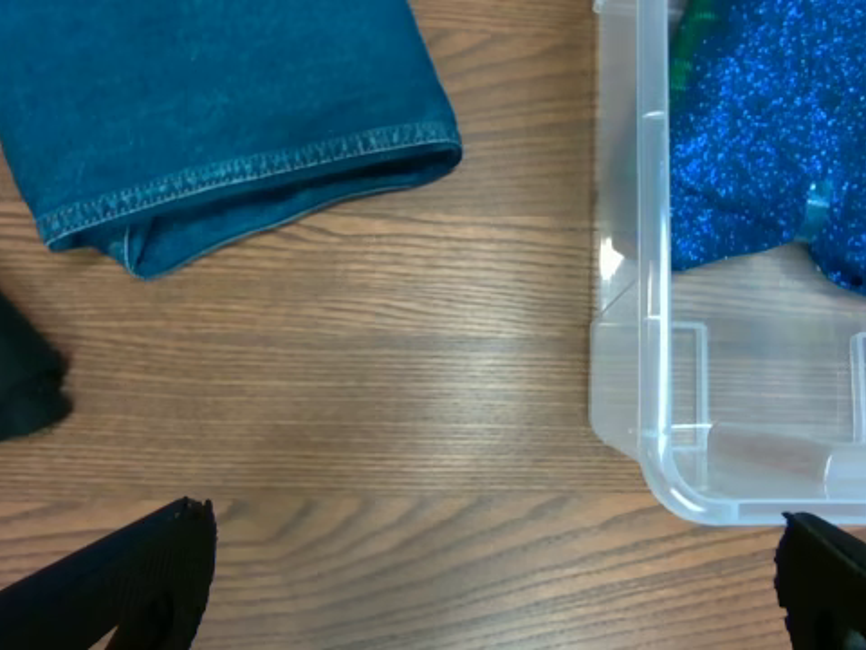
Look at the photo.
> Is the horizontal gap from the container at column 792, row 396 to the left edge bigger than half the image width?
yes
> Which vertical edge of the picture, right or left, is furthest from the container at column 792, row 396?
left
